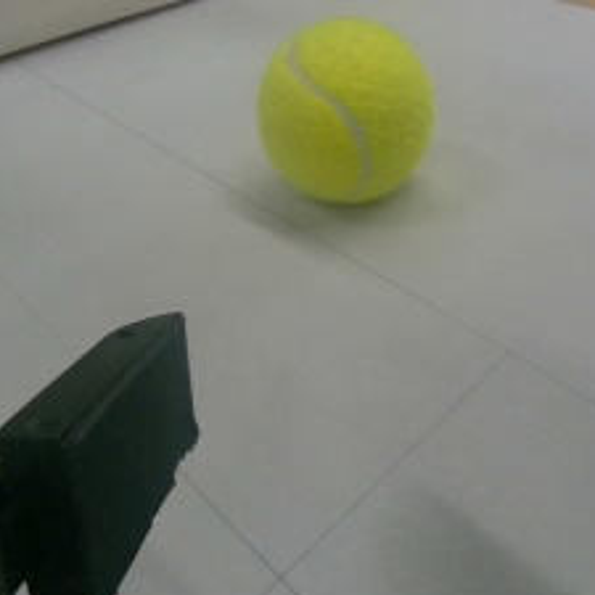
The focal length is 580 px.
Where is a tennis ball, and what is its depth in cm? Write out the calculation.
Position in the image: (345, 93)
Opposite edges: (260, 111), (432, 111)
Size in the image = 432 - 260 = 172 px
Actual size ~ 6.1 cm
Distance = focal length * actual size / size in the image = 580 * 6.1 / 172 = 20.6 cm
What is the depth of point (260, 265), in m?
0.209
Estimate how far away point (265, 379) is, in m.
0.172
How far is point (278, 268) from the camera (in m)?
0.208
